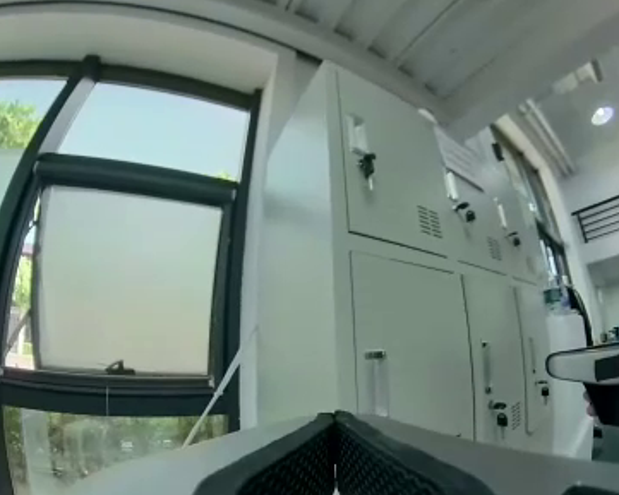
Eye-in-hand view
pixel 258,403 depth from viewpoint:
59.7 cm.
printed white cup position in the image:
Not visible.
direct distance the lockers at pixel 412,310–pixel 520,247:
65.2 cm.
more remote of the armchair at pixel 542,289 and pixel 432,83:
Not in frame.
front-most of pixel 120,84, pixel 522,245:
Pixel 522,245.
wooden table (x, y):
Not in the image.
